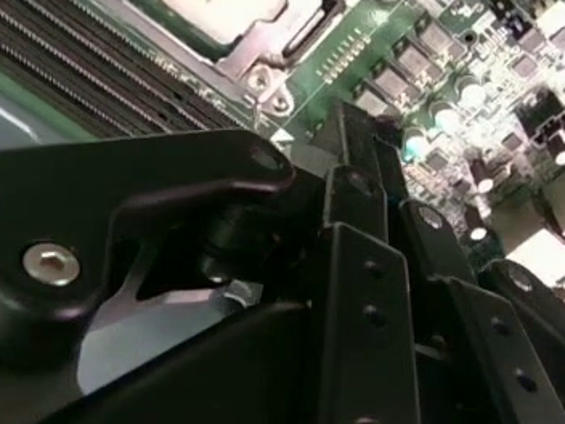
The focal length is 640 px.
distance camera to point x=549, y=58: 207 mm
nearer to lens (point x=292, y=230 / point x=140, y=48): point x=292, y=230
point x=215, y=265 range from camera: 109 mm
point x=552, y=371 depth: 103 mm
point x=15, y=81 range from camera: 225 mm
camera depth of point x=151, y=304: 106 mm
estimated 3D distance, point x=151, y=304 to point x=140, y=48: 135 mm
